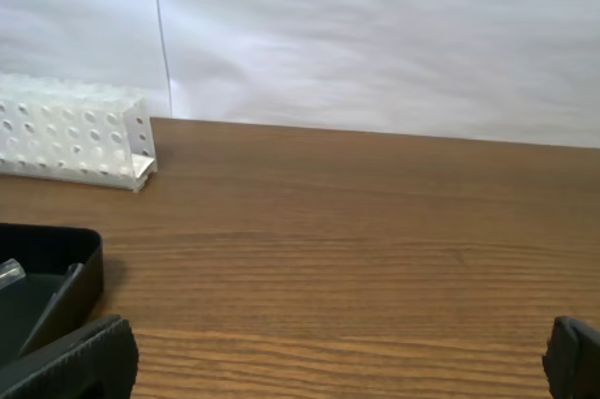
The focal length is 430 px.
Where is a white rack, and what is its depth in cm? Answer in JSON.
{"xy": [45, 128], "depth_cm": 42.6}
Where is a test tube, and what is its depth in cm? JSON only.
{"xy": [4, 274], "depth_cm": 32.2}
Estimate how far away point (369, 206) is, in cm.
46.9
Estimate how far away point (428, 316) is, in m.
0.34
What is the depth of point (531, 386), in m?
0.29
